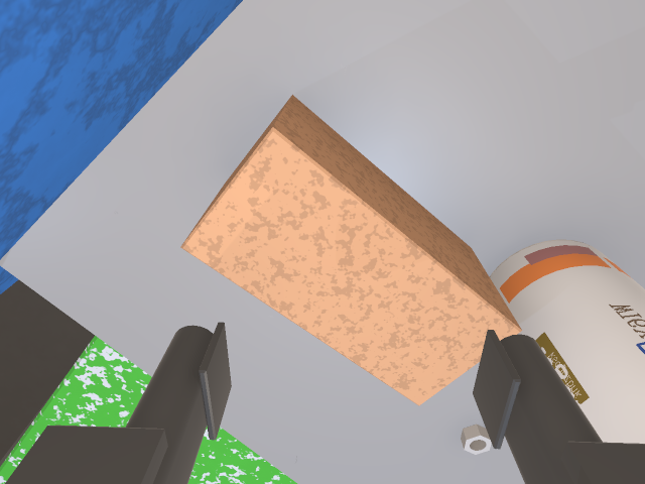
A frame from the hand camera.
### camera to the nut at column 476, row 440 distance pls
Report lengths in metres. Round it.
Approximately 0.27 metres

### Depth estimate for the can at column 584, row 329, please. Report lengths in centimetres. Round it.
Approximately 15 centimetres

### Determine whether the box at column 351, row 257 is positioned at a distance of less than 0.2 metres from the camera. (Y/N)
Y

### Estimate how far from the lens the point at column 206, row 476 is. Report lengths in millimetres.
Approximately 298 millimetres

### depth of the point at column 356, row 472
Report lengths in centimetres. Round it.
Approximately 29 centimetres

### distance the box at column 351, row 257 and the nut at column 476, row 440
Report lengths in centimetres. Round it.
Approximately 20 centimetres

